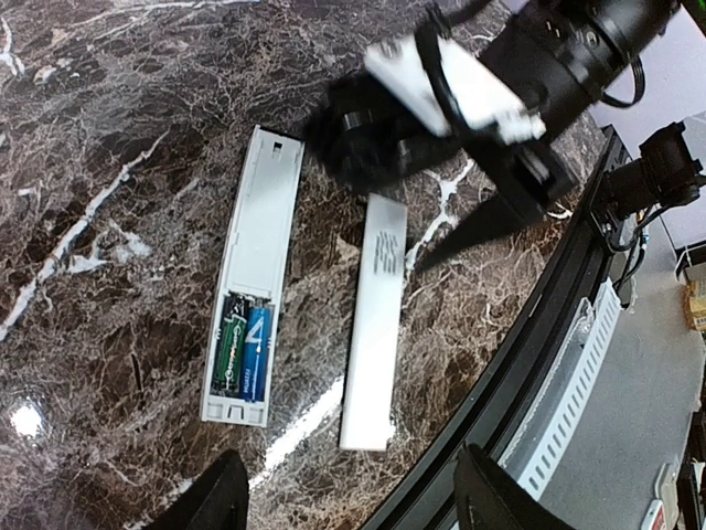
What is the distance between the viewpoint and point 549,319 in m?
0.292

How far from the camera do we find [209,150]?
199mm

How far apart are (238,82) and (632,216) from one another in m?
0.516

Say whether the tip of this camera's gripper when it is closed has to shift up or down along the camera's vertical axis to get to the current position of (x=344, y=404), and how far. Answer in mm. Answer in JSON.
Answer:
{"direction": "down", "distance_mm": 21}

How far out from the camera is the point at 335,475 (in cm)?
18.4

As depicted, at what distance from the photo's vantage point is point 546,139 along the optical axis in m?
0.151

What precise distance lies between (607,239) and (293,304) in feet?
1.226

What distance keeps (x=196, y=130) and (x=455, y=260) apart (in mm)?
188

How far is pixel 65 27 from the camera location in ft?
0.564

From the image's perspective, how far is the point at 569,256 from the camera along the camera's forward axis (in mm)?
330

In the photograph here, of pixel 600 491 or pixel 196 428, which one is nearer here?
pixel 196 428

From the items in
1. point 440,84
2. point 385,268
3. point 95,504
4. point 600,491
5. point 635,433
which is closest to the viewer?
point 440,84

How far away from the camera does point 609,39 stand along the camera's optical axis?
0.116 m

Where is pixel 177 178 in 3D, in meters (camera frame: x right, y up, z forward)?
(-0.090, 0.048, 0.187)

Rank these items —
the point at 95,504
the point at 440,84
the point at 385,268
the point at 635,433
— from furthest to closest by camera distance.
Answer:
the point at 635,433, the point at 385,268, the point at 95,504, the point at 440,84

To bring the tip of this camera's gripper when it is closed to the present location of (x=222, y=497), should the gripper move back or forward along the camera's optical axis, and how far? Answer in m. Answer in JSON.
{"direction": "back", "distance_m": 0.025}

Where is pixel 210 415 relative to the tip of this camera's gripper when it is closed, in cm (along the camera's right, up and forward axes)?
(-6.0, -1.0, 5.5)

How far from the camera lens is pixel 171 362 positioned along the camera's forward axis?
165 millimetres

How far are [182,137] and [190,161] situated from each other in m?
0.017

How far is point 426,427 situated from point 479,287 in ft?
0.350

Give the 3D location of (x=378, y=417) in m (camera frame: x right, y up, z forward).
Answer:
(0.020, -0.085, 0.203)

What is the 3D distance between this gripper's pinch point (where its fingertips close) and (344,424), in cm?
10.6

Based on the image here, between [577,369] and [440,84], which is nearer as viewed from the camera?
[440,84]

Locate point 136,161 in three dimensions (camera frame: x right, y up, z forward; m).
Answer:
(-0.112, 0.057, 0.179)

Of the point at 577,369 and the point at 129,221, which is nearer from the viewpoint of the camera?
the point at 129,221

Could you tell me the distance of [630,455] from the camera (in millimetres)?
314

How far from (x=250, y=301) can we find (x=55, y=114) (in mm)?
161
